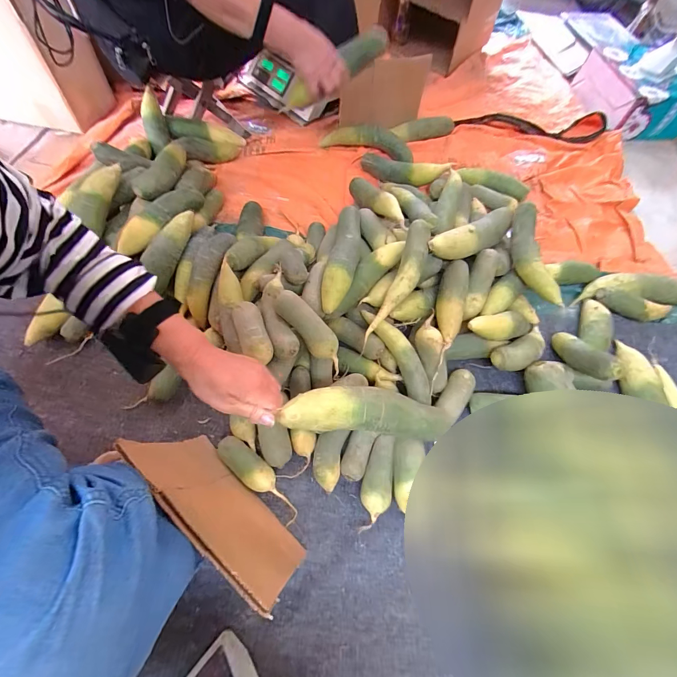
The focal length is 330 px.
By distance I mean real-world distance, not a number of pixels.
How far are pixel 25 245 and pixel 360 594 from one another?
0.59m

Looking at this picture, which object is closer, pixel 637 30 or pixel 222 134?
pixel 222 134

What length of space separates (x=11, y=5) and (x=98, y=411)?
0.94m

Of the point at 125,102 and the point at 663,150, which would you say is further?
the point at 663,150

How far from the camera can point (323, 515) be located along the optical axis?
1.841 feet

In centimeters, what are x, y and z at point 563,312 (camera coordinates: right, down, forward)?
(53.0, -6.1, 78.8)

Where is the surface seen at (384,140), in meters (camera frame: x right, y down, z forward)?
(0.138, -0.593, 1.001)

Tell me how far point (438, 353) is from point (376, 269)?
208 millimetres

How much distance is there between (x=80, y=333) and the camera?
0.66m

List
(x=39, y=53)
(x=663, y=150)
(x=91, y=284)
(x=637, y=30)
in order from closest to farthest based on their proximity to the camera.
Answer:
1. (x=91, y=284)
2. (x=39, y=53)
3. (x=663, y=150)
4. (x=637, y=30)

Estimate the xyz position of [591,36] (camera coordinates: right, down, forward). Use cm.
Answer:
(103.7, -123.5, 136.7)

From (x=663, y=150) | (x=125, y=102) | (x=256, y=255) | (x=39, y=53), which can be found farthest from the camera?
(x=663, y=150)

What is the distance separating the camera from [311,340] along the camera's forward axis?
57.5cm

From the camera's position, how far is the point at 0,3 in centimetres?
75.2

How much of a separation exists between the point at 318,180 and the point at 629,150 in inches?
41.24

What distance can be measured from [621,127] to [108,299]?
5.223ft

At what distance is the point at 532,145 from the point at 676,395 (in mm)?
894

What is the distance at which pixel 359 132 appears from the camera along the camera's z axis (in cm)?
100.6

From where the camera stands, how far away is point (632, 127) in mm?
1145

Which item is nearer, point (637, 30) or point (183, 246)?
point (183, 246)

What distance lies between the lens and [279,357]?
0.56m

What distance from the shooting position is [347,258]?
613 mm

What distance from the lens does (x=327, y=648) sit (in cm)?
47.6
